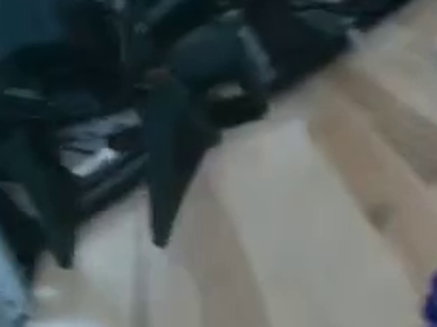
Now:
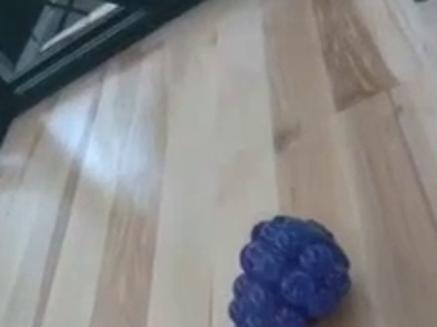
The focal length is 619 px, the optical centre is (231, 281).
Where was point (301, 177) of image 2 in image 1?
[417, 244]
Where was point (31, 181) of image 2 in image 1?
[87, 306]
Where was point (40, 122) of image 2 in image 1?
[78, 250]
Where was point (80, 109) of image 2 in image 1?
[123, 231]
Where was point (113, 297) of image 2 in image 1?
out of view
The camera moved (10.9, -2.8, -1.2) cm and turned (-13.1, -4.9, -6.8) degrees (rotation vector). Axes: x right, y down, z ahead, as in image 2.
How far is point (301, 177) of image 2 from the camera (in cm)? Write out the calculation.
Match in image 1: (417, 244)
Lens distortion: small
Corrected for the turn = (417, 244) rotated by (13.1, 4.9, 6.8) degrees = (497, 122)
Disparity in x = 497 − 301 = 196 px
Pixels from centre = 497 − 231 = 266 px
Depth = (focal length × move right − pixels from centre × move ahead) ÷ disparity = (619 × 10.9 − 266 × (-1.2)) ÷ 196 = (6747.1 − (-319.2)) ÷ 196 = 7066.3 ÷ 196 = 36.1 cm
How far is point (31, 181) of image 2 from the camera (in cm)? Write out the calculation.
Match in image 1: (87, 306)
Lens distortion: small
Corrected for the turn = (87, 306) rotated by (13.1, 4.9, 6.8) degrees = (146, 150)
Disparity in x = 146 − 31 = 115 px
Pixels from centre = 146 − 231 = -85 px
Depth = (focal length × move right − pixels from centre × move ahead) ÷ disparity = (619 × 10.9 − (-85) × (-1.2)) ÷ 115 = (6747.1 − 102) ÷ 115 = 6645.1 ÷ 115 = 57.8 cm
